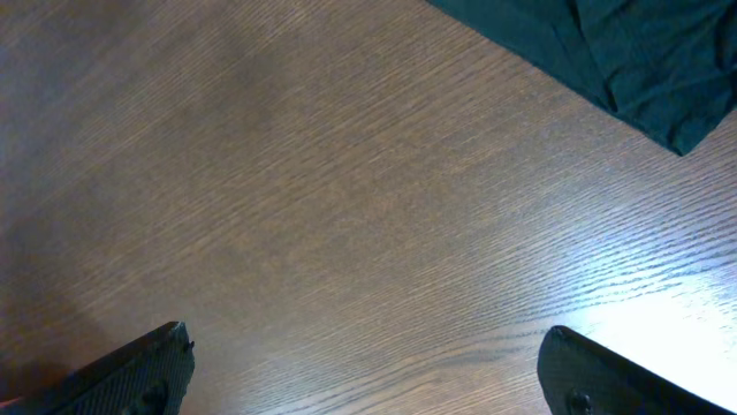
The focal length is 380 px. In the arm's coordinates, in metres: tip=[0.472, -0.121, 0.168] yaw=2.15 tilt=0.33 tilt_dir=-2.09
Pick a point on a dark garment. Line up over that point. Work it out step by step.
Dark garment: at (640, 53)
Spot straight below the gripper: (404, 222)
Error right in the picture: about 0.141 m
Error up in the picture: about 0.108 m
Picture right, in the arm's axes = (cos(yaw), sin(yaw)) = (cos(2.15), sin(2.15)) = (-0.547, 0.837)
Picture up, in the arm's axes = (-sin(yaw), cos(yaw)) = (-0.837, -0.547)
Move = error right * picture right + error up * picture up = 0.141 * (-0.547, 0.837) + 0.108 * (-0.837, -0.547) = (-0.168, 0.059) m
Goal = tip + move = (0.472, -0.121) + (-0.168, 0.059) = (0.304, -0.062) m
Distance to move = sqrt((-0.168)^2 + 0.059^2) = 0.178 m
Lined up already (within 0.02 m)? 0.178 >= 0.02, so no
